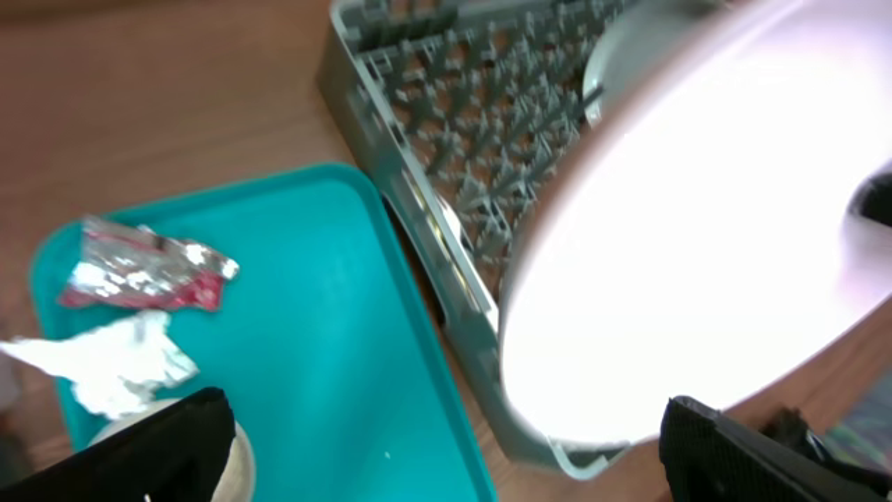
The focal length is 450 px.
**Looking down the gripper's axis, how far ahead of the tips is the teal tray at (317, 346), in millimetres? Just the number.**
278

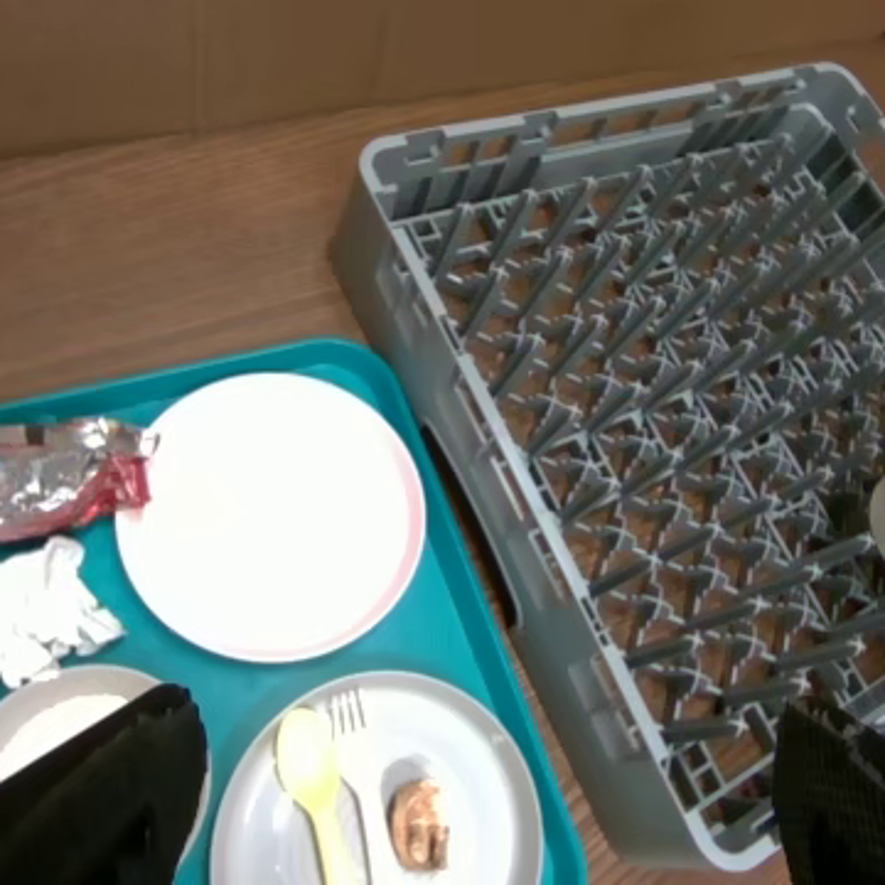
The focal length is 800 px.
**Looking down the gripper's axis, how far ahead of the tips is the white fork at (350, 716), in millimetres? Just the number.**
283

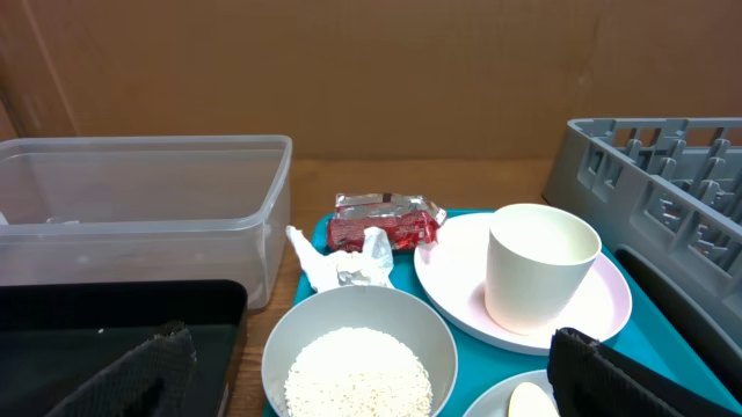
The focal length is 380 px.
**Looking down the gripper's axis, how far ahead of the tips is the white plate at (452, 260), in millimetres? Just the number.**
244

